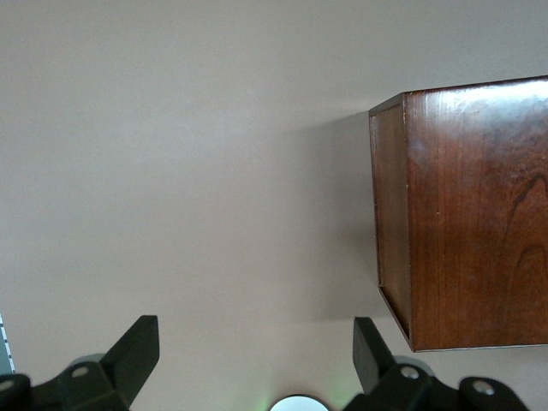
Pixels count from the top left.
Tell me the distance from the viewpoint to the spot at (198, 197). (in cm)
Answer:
Approximately 64.8 cm
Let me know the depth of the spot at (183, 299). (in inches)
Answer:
Approximately 27.1 in
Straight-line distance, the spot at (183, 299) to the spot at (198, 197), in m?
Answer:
Approximately 0.218 m
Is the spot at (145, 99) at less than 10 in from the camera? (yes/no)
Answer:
No
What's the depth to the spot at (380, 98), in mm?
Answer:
Approximately 591 mm
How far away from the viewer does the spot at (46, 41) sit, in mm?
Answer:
Approximately 616 mm
